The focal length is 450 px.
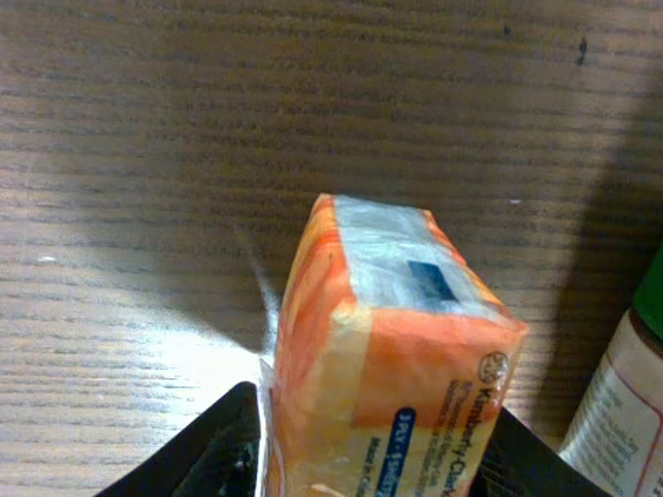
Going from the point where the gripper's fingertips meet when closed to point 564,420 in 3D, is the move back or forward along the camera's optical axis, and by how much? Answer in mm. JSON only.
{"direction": "forward", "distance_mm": 26}

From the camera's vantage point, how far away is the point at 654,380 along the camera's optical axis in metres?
0.076

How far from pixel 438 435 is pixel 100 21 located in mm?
89

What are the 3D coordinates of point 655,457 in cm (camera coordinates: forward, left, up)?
(7.4, -5.6, -3.6)

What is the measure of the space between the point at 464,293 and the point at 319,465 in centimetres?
3.2

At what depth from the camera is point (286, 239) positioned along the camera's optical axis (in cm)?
9.8

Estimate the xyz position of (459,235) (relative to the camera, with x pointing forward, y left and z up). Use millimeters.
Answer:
(99, -29, 3)

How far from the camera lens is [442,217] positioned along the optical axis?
0.321 feet

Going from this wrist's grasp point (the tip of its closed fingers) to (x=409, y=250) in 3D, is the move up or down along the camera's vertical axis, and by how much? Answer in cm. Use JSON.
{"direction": "up", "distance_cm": 3.3}

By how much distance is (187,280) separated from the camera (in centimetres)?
10.1

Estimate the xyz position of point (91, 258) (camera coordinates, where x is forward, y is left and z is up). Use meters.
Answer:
(0.098, 0.051, -0.002)

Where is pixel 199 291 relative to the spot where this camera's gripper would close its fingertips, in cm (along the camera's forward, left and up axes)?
(0.7, 3.3, 2.4)

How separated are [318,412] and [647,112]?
0.090 metres

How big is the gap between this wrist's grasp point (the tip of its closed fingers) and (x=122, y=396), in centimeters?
5.7

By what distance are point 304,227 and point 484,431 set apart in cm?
5.4

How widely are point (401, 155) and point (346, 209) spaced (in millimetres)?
17

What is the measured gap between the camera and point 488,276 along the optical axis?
10.4 cm

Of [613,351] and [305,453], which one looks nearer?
[305,453]

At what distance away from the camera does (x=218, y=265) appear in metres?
0.100

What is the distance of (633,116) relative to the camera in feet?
0.299

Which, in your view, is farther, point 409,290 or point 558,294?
point 558,294

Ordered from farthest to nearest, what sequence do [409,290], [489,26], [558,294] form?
[558,294] → [489,26] → [409,290]

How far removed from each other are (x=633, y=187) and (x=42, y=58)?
123 millimetres

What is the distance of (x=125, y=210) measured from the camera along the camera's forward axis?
9.4cm

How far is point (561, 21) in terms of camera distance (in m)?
0.084

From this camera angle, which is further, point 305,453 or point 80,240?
point 80,240

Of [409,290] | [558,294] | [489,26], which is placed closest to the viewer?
[409,290]
